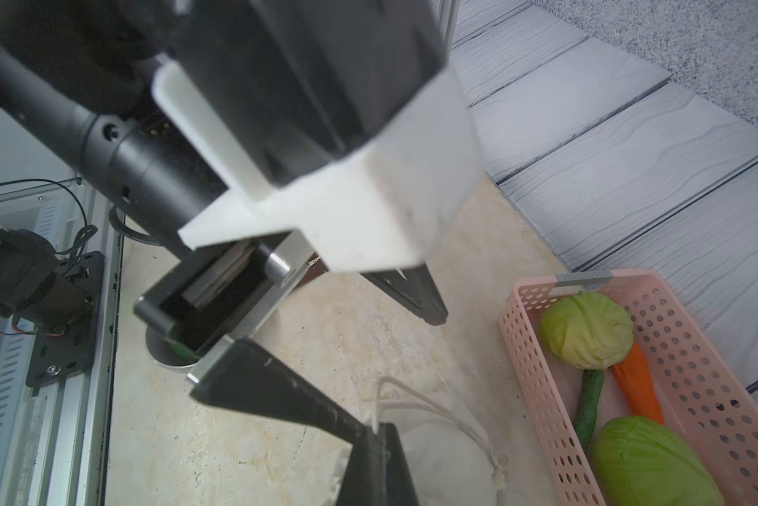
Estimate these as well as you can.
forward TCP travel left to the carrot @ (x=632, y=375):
20.2 cm
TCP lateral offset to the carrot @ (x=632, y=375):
32.5 cm right
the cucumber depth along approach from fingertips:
16.1 cm
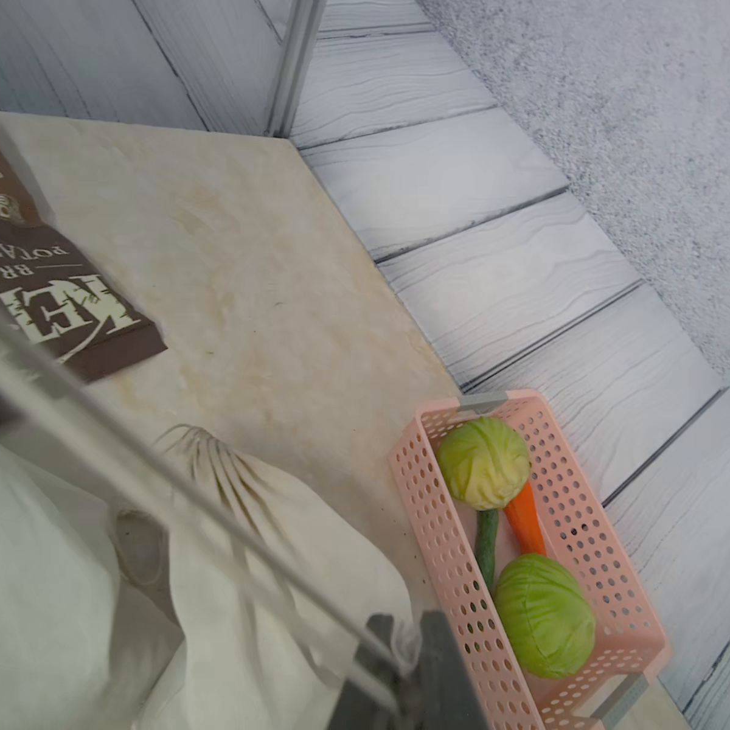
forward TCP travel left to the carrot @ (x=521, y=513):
29.3 cm
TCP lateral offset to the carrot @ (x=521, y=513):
13.0 cm right
